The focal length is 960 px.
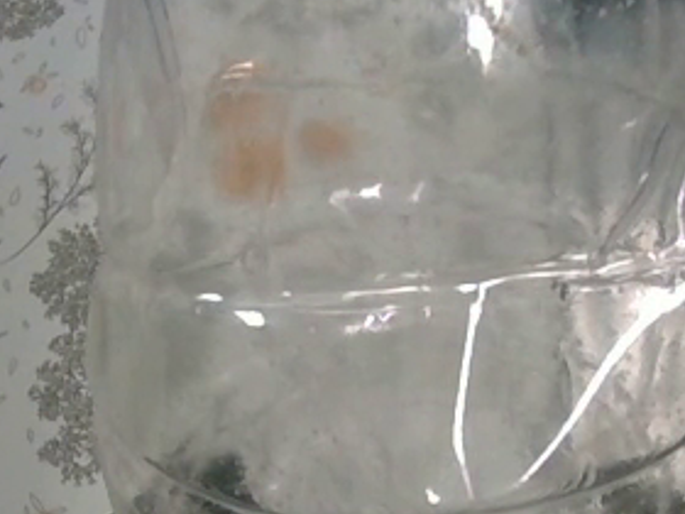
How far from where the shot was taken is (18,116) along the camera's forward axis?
475mm

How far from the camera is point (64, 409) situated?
0.414 metres

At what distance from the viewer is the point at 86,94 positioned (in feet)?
1.557

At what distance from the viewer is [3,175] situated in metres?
0.464

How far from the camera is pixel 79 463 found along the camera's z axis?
0.404 metres

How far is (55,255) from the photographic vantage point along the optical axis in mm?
443

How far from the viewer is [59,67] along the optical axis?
0.482 meters
